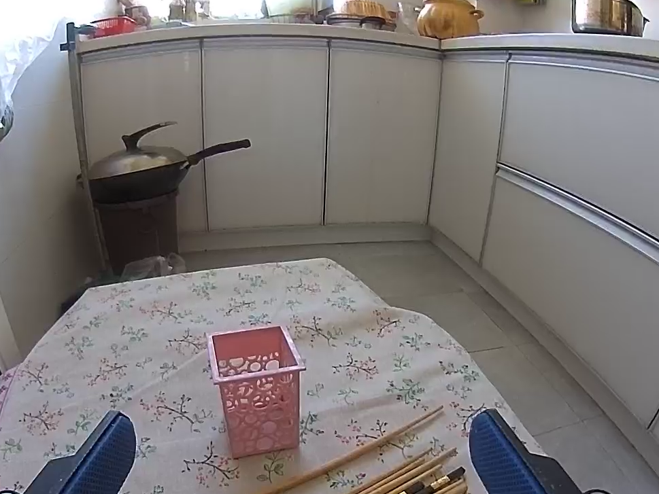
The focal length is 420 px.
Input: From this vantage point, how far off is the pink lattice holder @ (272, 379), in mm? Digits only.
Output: 345
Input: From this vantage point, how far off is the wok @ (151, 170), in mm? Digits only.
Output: 988
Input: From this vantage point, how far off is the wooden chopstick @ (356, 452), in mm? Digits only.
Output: 384
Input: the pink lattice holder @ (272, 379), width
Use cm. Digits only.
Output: 6.7
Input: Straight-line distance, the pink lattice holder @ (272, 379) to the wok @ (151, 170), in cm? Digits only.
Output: 83.8
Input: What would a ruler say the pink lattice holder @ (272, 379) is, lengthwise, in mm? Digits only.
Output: 120
